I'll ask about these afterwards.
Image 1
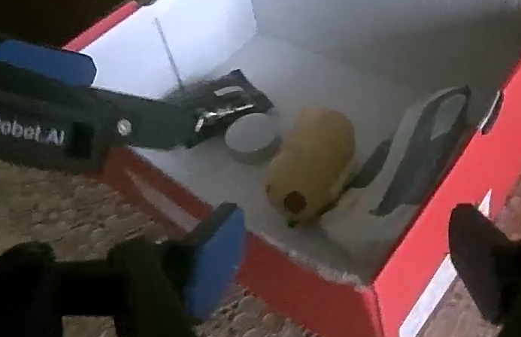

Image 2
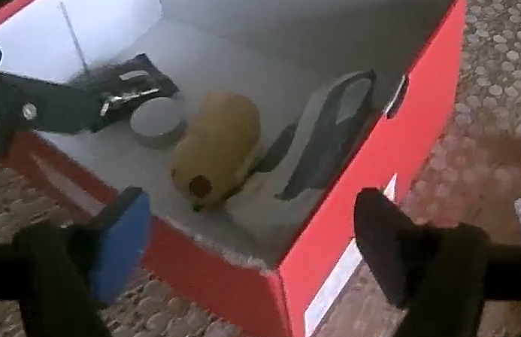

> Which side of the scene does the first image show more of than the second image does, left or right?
left
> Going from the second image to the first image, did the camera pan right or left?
left
